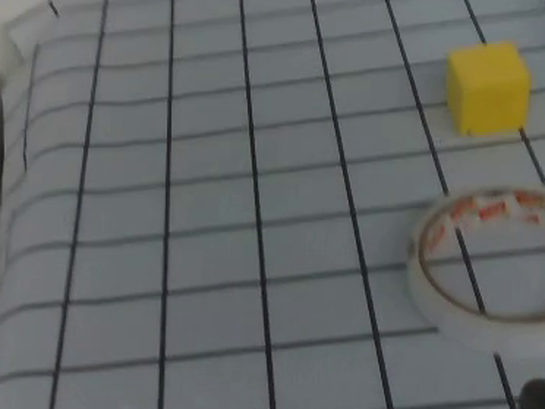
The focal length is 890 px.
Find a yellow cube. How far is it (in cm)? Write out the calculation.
Location: (487, 75)
Opposite edges: (488, 44), (488, 132)
Apparent size = 132 - 44 = 88 px
Real size ≈ 5.0 cm
Depth = focal length × real size / apparent size = 890 × 5.0 / 88 = 50.6 cm
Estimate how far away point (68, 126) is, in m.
0.56
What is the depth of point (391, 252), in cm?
45.1
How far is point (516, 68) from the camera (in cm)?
49.2
